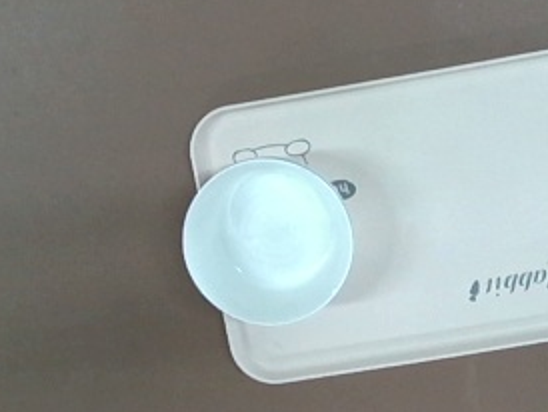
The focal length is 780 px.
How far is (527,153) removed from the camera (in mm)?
566

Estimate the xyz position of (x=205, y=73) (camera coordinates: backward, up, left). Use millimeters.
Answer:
(-583, 101, 51)

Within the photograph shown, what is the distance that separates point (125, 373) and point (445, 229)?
27.9 cm

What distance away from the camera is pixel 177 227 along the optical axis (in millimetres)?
611

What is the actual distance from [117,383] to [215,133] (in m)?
0.218

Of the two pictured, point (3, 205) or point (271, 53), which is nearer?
point (271, 53)

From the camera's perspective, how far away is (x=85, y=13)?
584 millimetres

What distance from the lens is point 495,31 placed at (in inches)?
21.70

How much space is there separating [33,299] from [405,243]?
297 millimetres

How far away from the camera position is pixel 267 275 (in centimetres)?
59.2

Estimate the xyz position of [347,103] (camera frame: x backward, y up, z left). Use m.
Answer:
(-0.574, 0.077, -0.055)

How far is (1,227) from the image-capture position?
24.69 inches

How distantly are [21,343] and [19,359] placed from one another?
0.014 meters

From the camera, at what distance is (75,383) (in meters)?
0.647

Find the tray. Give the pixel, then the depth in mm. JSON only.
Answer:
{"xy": [491, 195], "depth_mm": 576}

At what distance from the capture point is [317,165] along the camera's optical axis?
0.586 metres

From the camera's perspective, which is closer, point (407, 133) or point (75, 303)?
point (407, 133)
